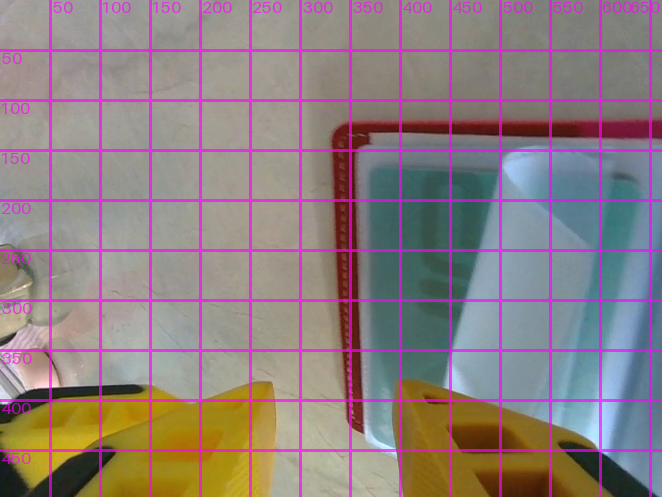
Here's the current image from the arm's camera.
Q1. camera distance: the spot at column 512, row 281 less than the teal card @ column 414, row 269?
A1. Yes

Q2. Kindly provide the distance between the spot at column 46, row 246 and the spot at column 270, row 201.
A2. 0.229 metres

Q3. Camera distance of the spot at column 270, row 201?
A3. 0.139 metres

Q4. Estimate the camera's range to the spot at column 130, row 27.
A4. 0.156 metres

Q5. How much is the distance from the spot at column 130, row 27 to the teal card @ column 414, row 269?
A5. 0.142 metres

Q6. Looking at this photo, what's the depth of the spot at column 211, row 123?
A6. 0.145 metres

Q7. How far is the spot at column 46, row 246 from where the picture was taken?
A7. 0.283 metres

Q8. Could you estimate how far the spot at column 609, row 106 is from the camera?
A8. 0.077 metres

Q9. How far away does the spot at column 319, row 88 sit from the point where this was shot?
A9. 0.114 metres

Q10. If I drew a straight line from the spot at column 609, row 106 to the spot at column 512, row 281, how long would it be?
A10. 0.039 metres

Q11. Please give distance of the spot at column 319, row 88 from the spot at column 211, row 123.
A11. 0.050 metres

